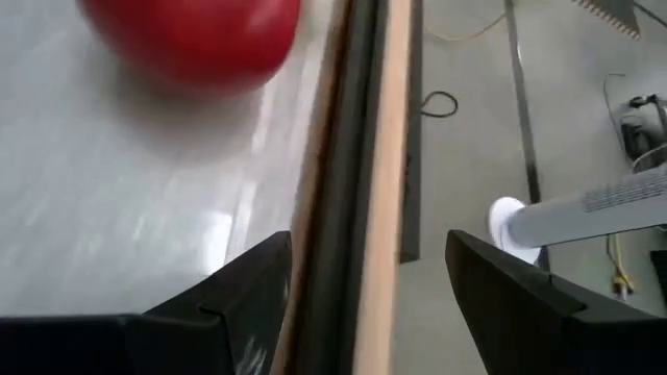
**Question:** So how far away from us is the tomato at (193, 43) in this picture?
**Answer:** Approx. 0.097 meters

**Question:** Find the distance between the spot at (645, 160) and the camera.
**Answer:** Approx. 2.050 meters

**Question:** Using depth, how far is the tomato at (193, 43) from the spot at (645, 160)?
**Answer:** Approx. 2.742 meters

